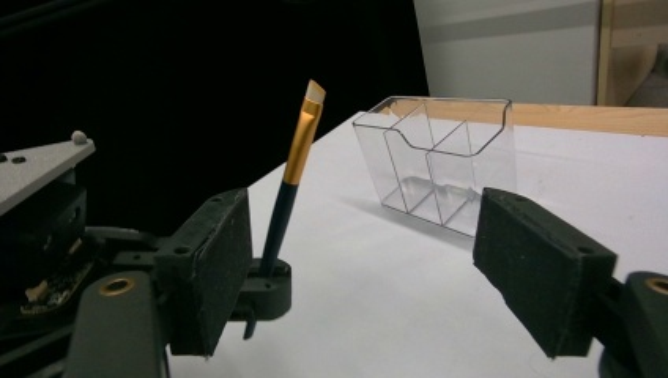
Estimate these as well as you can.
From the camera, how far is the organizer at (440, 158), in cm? 26.5 cm
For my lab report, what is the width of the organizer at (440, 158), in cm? 13.2 cm
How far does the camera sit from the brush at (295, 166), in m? 0.136 m
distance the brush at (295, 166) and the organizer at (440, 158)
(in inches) 6.4 in
